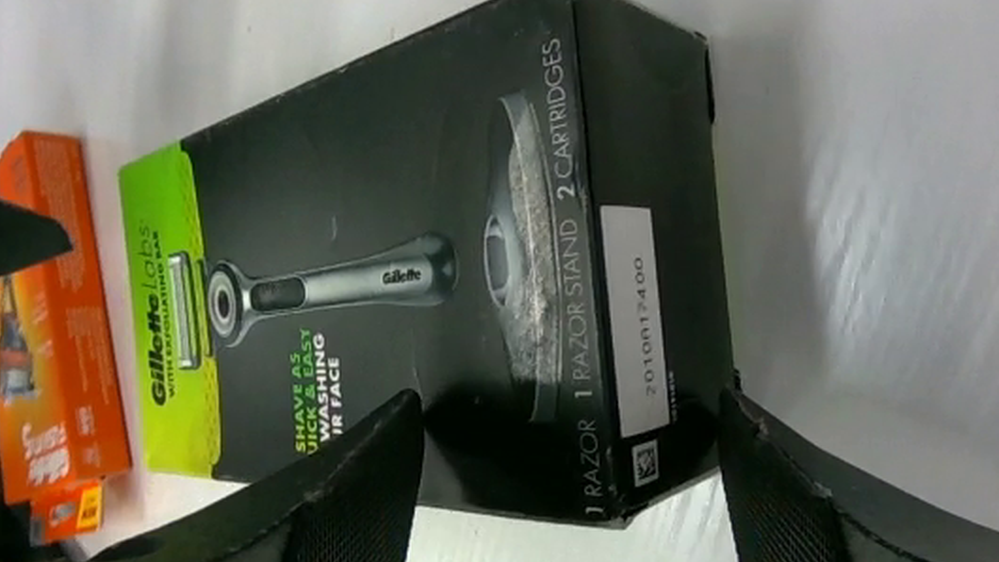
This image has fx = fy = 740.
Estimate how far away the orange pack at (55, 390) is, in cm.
36.5
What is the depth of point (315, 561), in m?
0.088
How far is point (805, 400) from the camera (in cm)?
15.8
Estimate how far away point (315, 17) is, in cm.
25.4
